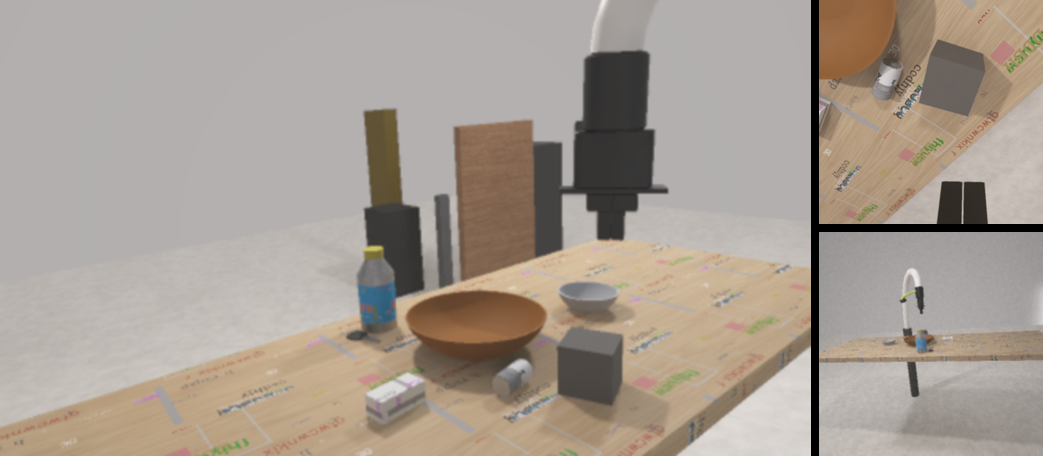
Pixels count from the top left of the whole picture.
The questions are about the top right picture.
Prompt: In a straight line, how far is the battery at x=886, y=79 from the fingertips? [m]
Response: Around 0.181m.

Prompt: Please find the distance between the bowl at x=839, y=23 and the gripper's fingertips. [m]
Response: Around 0.238m.

